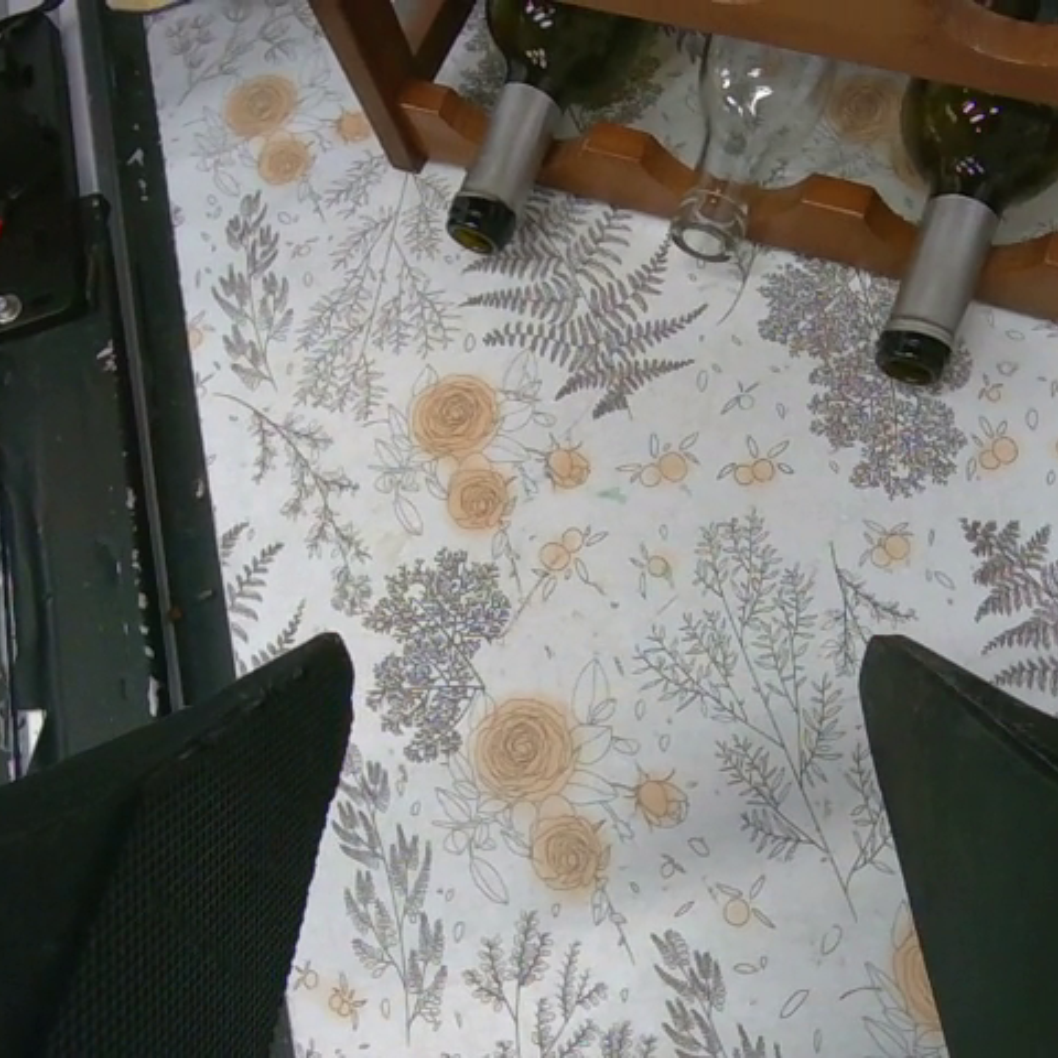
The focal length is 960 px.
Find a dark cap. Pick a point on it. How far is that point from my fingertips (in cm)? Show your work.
Where the fingertips would meet: at (610, 657), depth ≈ 14.9 cm
Dark cap: at (913, 353), depth ≈ 36.0 cm
Forward = object depth − fingertip depth = 36.0 − 14.9 = 21.1 cm
Right of the fingertips ≈ 11.4 cm
Down from the fingertips ≈ -8.9 cm
Distance = √(forward² + right² + down²) = √(21.1² + 11.4² + (-8.9)²) = 25.6 cm
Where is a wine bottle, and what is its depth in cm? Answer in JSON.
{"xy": [569, 45], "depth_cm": 41.3}
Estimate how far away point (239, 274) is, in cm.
45.5
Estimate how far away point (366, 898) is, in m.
0.356
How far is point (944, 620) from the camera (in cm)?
36.2
